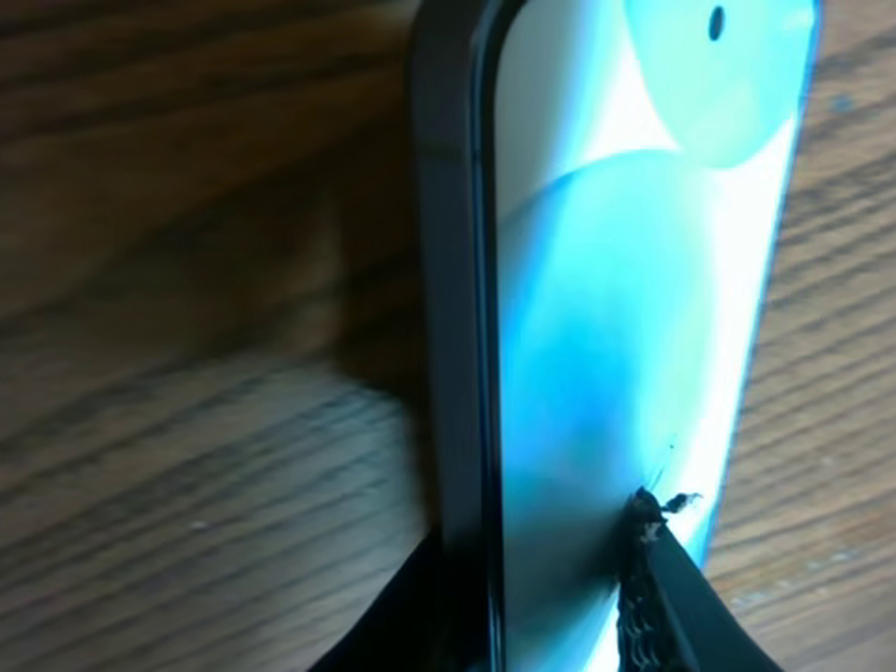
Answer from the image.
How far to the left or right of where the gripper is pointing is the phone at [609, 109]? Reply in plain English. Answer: The arm's lateral step to align the jaws with the phone at [609, 109] is 1.1 centimetres right.
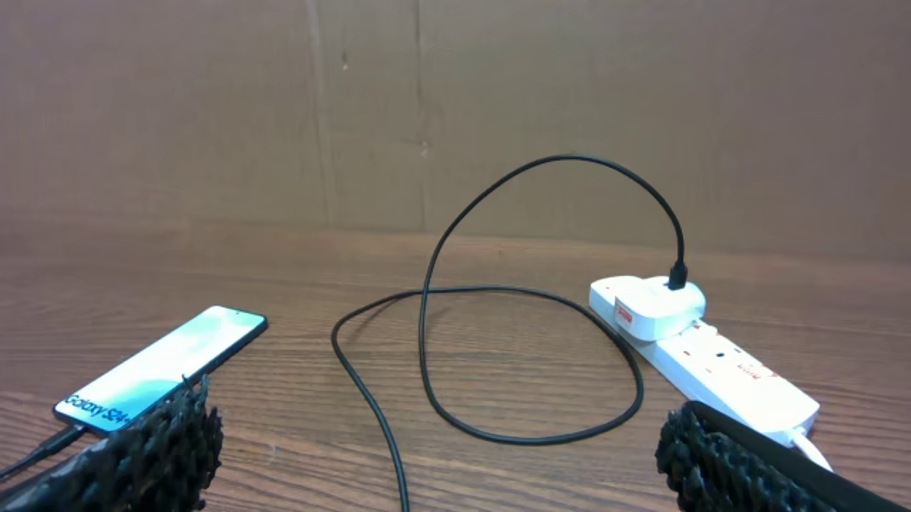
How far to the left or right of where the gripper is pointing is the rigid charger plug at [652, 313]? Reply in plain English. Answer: The arm's lateral step to align the jaws with the rigid charger plug at [652, 313] is 15.8 centimetres right.
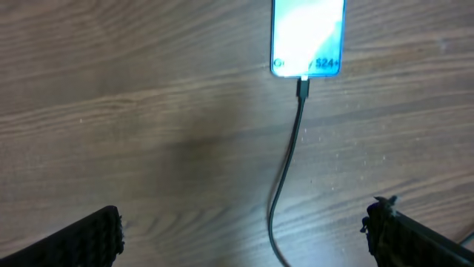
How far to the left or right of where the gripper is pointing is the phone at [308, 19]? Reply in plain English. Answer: The arm's lateral step to align the jaws with the phone at [308, 19] is 7.6 centimetres right.
